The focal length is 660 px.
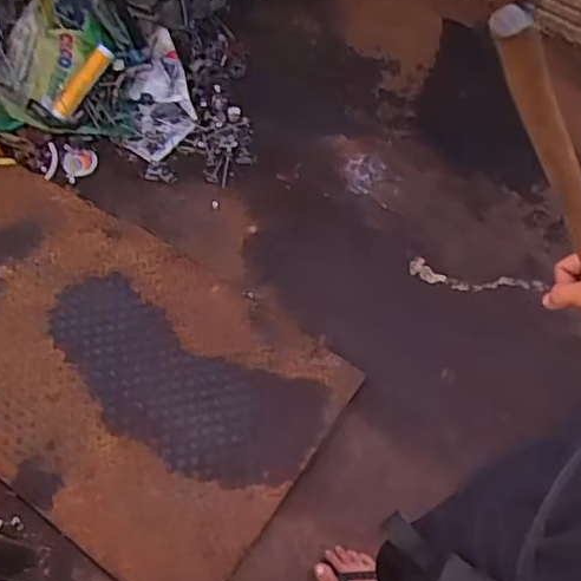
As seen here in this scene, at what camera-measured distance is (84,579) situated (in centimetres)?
119.7

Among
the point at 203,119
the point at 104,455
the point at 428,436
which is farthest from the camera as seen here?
the point at 203,119

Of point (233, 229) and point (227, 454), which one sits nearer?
point (227, 454)

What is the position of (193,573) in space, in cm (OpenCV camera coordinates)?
(-18.1, 52.5, 123.0)

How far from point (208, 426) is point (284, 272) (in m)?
0.384

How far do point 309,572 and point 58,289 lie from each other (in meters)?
0.759

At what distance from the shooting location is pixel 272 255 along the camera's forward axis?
1.498 metres

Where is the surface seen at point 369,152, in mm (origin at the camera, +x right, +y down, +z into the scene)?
(193, -338, 1632)

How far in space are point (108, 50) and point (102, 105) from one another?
12.1 cm

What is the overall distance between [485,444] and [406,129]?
2.607ft

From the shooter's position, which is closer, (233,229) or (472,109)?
(233,229)

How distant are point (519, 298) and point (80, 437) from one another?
999mm

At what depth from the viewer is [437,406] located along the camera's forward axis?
1.453 meters

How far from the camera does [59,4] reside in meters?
1.375

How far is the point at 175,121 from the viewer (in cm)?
155.7

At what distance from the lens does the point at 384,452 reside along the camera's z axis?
1392mm

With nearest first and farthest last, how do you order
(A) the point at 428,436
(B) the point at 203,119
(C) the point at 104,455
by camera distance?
1. (C) the point at 104,455
2. (A) the point at 428,436
3. (B) the point at 203,119

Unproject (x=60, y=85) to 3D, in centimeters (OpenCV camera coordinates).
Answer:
(-49.9, -44.5, 143.1)

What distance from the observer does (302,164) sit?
158.2 cm

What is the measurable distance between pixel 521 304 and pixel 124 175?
0.953m

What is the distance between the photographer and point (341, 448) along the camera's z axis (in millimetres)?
1374

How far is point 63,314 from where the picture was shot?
4.503 feet
